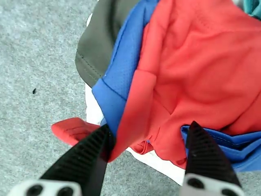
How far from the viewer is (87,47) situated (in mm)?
173

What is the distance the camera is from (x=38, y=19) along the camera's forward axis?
17.3 cm

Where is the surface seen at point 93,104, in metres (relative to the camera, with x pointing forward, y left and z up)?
(0.202, 0.035, -0.009)

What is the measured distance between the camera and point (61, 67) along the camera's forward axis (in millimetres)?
189

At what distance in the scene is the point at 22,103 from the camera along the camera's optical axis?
0.206 metres

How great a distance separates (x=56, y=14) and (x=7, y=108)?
0.119 metres

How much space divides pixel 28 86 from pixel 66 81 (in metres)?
0.041

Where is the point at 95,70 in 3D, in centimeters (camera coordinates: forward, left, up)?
(18.0, 2.9, 2.5)

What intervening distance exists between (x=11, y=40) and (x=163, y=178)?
24.1 centimetres

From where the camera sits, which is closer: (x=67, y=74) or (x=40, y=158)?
(x=67, y=74)

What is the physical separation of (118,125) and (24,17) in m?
0.136

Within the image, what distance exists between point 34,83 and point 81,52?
0.064m

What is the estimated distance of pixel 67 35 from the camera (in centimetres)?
17.7

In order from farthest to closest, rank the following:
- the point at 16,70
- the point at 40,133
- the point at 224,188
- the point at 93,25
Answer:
the point at 40,133, the point at 16,70, the point at 93,25, the point at 224,188

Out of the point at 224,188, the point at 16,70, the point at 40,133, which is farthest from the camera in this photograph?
the point at 40,133

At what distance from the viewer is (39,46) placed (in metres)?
0.182

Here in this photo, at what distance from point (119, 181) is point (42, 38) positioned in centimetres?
19.9

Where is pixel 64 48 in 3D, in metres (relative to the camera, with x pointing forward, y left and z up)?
(0.182, 0.060, 0.046)

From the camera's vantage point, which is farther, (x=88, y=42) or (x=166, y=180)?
(x=166, y=180)

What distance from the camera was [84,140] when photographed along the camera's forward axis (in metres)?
0.104

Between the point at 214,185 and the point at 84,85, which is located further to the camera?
the point at 84,85

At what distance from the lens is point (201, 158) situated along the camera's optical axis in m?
0.092

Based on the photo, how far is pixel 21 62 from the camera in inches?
7.40
